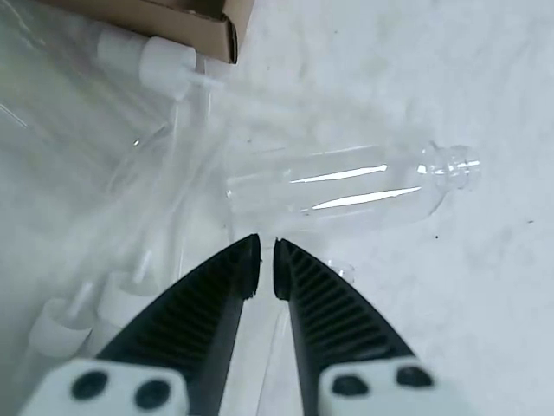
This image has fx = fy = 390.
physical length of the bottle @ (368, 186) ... 13.0 cm
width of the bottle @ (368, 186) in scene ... 4.2 cm
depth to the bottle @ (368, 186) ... 20.4 cm
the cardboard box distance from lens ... 14.7 cm
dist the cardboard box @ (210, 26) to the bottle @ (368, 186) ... 10.7 cm
